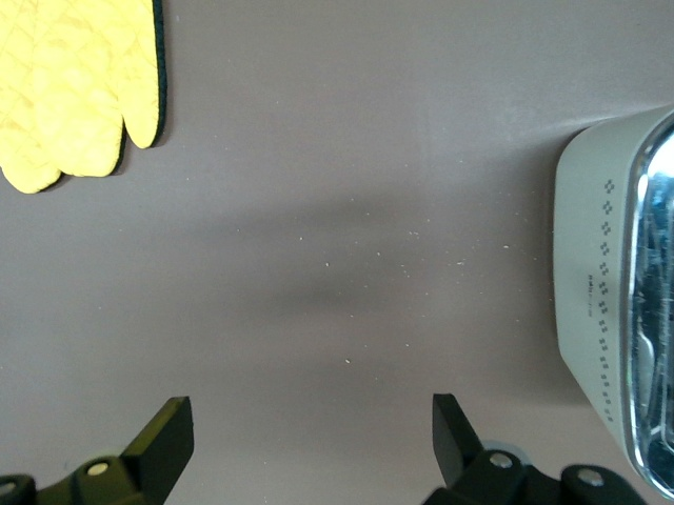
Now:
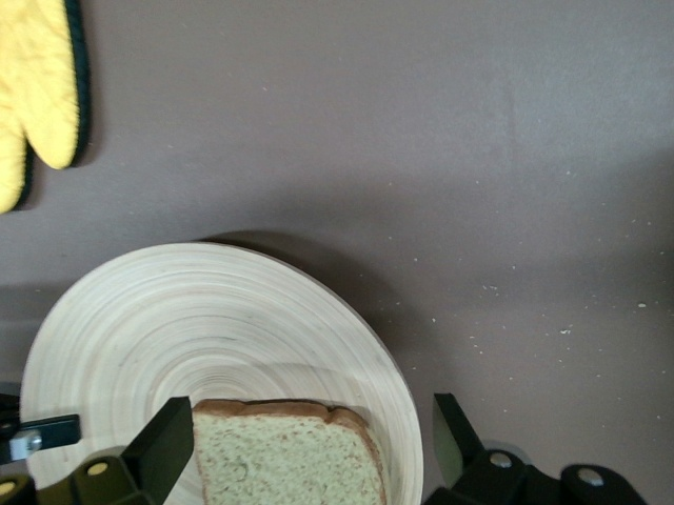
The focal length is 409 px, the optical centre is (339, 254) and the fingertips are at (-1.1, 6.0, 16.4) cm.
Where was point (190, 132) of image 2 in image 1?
[229, 127]
